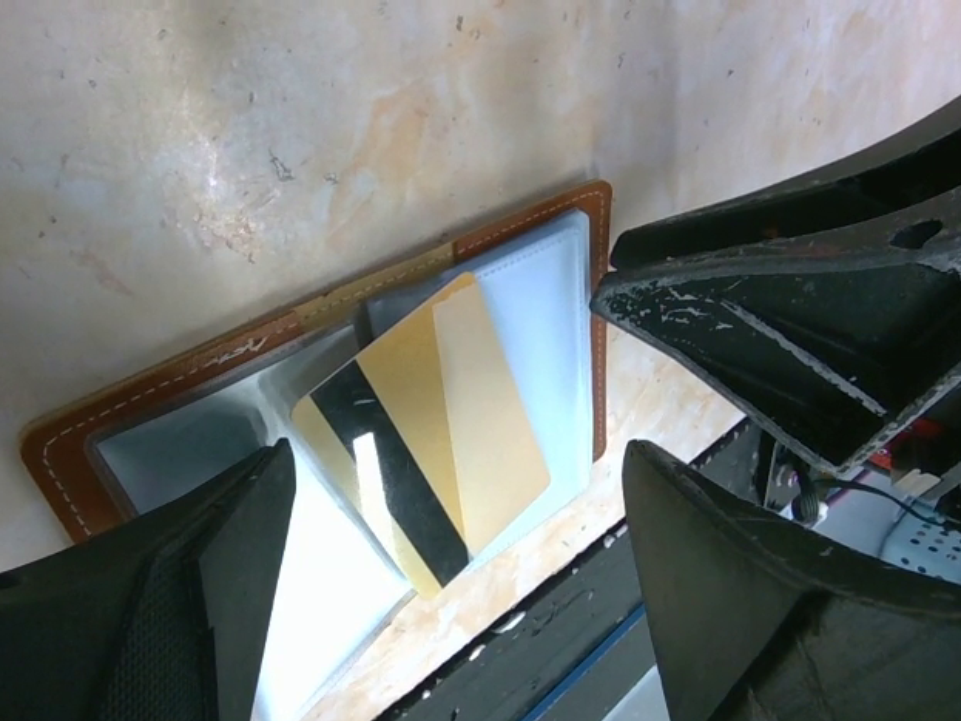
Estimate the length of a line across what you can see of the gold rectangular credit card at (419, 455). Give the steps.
Physical size ≈ 5.5 cm
Endpoints: (354, 507), (513, 381)
Size in pixels = √((513 - 354)² + (507 - 381)²) = 203 px
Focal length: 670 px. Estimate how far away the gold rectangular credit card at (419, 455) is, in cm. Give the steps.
Distance = focal length · physical size / size in pixels = 670 · 5.5 / 203 = 18.2 cm
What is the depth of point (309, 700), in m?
0.186
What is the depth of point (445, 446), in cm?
17.5
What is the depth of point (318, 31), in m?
0.128
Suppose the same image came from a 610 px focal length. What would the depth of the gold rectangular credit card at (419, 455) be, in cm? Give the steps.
Distance = focal length · physical size / size in pixels = 610 · 5.5 / 203 = 16.5 cm
